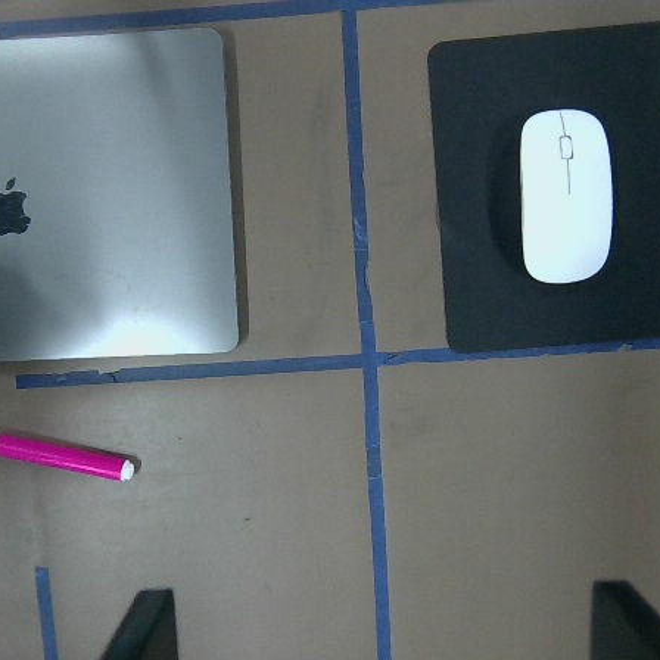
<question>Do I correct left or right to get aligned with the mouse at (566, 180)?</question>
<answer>Right</answer>
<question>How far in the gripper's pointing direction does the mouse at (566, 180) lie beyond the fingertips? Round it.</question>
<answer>12 in</answer>
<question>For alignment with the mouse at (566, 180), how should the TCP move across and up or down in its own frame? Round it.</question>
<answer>Right: 6 in, then up: 6 in</answer>
